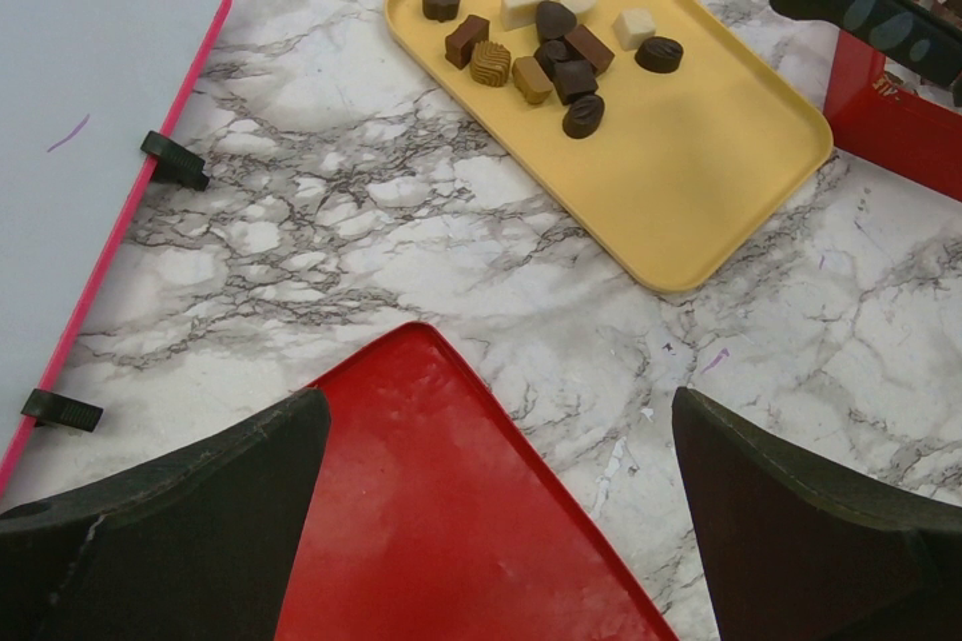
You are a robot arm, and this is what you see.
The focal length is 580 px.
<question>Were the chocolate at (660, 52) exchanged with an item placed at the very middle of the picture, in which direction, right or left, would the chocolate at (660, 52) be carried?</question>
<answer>Left</answer>
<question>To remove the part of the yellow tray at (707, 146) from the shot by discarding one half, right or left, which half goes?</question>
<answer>Right</answer>
